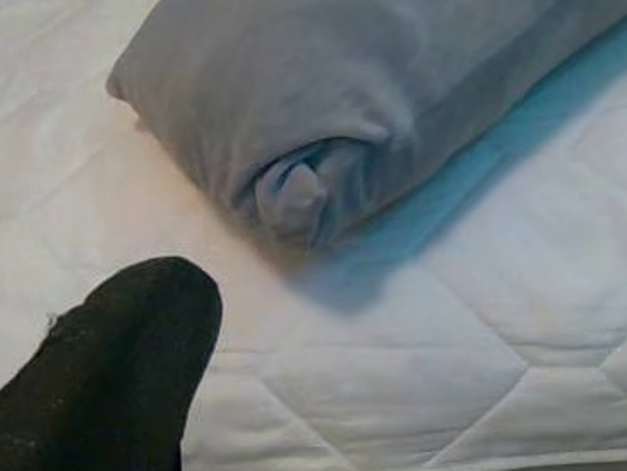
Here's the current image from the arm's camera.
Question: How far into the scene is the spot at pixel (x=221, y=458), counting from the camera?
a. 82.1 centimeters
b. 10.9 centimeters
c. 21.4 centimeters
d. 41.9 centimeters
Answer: d

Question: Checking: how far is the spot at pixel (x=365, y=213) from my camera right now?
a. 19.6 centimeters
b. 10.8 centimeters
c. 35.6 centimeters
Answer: c

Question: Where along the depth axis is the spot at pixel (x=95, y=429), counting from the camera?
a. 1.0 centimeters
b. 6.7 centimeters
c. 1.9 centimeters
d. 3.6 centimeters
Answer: b

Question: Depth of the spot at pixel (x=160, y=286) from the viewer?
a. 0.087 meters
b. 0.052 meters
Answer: a

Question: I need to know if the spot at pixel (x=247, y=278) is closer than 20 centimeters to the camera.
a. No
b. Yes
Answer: a

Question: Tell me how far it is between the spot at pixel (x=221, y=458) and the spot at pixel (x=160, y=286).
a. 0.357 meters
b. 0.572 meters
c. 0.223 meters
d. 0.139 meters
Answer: a

